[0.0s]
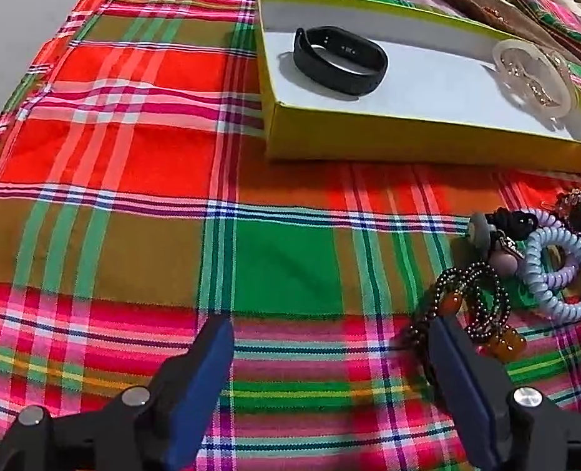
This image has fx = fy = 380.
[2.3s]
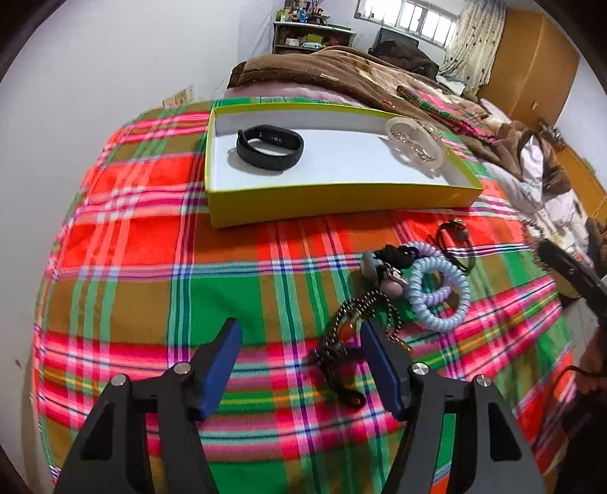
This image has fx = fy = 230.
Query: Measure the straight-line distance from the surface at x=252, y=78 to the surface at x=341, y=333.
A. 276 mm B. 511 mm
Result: B
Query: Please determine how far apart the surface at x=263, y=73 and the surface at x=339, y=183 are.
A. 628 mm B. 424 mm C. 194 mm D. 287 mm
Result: B
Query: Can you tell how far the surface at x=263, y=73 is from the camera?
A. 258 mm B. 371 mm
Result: B
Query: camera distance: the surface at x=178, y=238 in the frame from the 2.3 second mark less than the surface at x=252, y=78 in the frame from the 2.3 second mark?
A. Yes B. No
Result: A
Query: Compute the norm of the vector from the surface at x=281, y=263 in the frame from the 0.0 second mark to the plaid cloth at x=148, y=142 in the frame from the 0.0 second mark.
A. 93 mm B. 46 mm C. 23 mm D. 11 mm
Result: A
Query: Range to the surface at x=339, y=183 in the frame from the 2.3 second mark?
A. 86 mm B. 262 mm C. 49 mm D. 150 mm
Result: D
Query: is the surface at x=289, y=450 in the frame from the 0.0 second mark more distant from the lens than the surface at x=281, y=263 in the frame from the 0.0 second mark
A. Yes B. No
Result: B
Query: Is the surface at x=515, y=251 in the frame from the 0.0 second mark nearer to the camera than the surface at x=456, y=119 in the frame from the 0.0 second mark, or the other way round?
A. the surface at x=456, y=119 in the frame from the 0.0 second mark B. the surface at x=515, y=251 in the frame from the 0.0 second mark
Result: B
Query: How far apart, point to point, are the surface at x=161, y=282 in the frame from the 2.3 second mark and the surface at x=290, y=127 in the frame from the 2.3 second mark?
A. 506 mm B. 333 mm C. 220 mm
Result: C
